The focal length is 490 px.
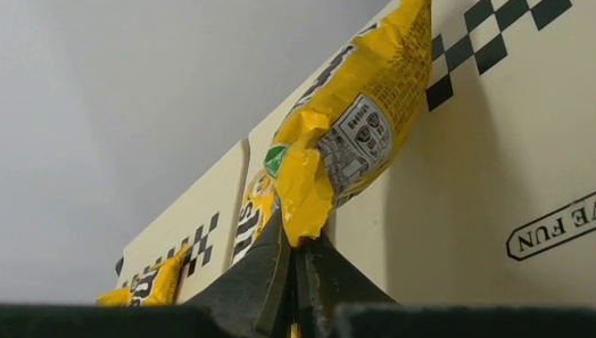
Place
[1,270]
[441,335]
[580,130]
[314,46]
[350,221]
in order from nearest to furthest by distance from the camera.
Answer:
1. [441,335]
2. [580,130]
3. [350,221]
4. [314,46]
5. [1,270]

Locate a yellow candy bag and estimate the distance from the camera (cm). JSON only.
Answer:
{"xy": [355, 133], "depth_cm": 13.2}

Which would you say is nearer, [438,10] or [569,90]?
[569,90]

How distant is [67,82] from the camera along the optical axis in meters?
0.470

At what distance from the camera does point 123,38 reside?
0.422m

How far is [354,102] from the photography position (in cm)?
13.4

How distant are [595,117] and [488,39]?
61 millimetres

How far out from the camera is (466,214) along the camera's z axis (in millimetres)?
150

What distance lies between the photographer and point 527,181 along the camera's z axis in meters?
0.136

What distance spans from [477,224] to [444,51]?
0.081 m

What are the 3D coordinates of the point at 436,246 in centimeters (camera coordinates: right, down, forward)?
(4.3, 2.4, 15.5)

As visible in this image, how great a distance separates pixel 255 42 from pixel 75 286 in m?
0.624

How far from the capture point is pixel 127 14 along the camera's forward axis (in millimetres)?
404

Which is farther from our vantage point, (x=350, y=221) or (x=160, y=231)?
(x=160, y=231)

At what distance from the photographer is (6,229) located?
70.4cm

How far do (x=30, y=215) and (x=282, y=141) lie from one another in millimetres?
658

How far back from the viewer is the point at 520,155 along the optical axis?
0.142 meters

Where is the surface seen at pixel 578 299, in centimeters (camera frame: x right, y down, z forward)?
(6.3, 2.9, 11.0)
